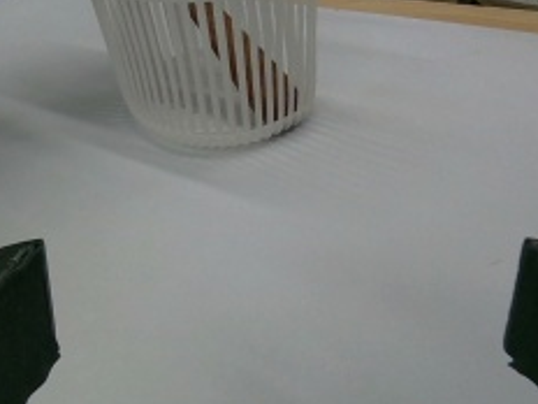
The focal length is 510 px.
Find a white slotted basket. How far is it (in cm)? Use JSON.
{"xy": [207, 26], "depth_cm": 23.0}
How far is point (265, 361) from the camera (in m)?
0.177
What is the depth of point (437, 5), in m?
0.439
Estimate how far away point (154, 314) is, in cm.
19.9
